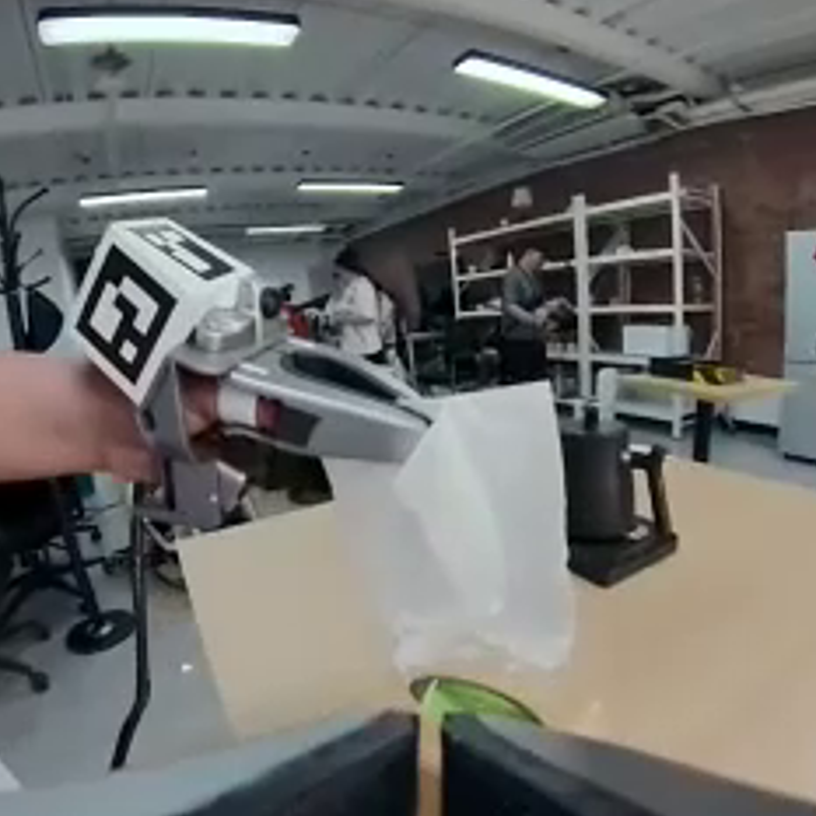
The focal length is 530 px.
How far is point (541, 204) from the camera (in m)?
5.095
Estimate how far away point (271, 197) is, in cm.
490.2
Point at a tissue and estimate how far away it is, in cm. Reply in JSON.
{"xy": [474, 516], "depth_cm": 24.7}
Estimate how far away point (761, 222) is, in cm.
330.8
